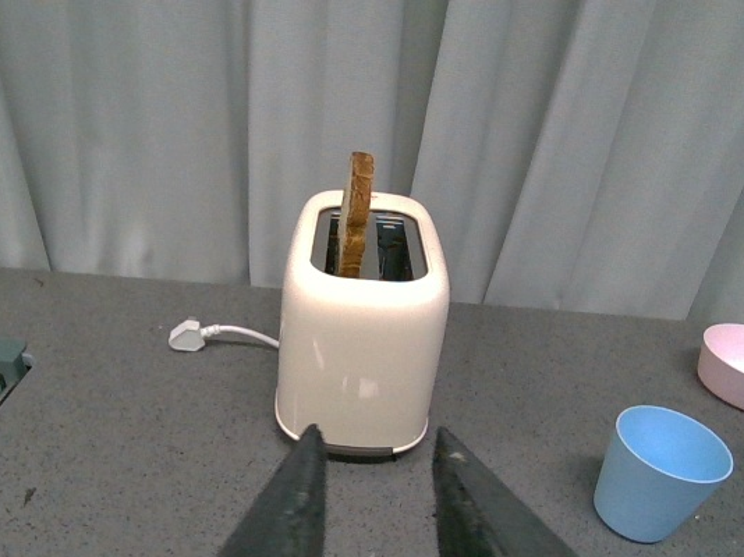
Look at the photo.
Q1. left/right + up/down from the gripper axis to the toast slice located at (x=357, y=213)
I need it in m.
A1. right: 0.017m, down: 0.051m

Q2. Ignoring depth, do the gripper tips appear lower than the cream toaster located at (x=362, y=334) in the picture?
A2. yes

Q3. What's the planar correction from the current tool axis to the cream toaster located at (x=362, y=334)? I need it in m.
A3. right: 0.021m, down: 0.131m

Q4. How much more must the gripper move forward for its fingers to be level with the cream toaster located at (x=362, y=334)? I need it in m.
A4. 0.274m

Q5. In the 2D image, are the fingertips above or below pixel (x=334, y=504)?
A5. above

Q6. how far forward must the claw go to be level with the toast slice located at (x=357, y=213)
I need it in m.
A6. 0.305m

